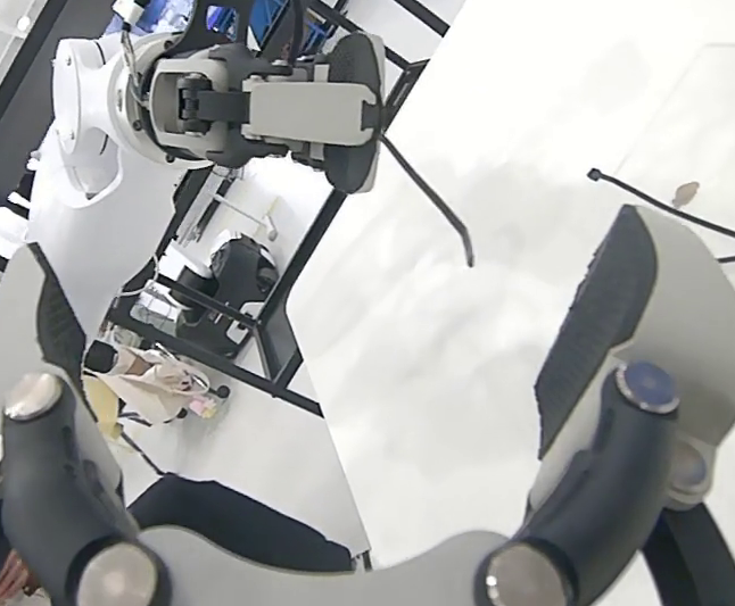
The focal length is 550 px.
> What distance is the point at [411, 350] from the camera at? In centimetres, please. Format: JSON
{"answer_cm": 39.5}
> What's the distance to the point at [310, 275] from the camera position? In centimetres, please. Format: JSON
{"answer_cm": 61.3}
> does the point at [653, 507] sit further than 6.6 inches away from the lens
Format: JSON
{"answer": false}
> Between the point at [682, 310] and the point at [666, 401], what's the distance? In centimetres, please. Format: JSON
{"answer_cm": 1.4}
